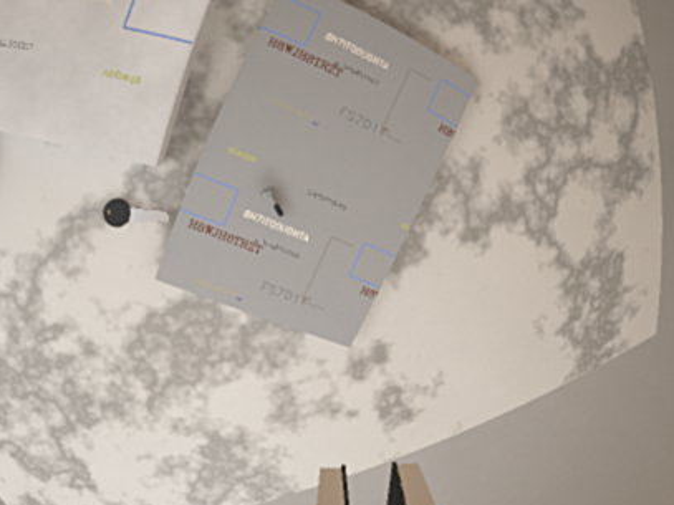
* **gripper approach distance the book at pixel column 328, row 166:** 20.5 cm
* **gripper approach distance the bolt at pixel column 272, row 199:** 19.1 cm
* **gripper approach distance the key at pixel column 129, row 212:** 18.9 cm
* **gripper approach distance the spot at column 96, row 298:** 18.4 cm
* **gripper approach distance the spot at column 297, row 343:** 20.4 cm
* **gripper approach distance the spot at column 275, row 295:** 19.4 cm
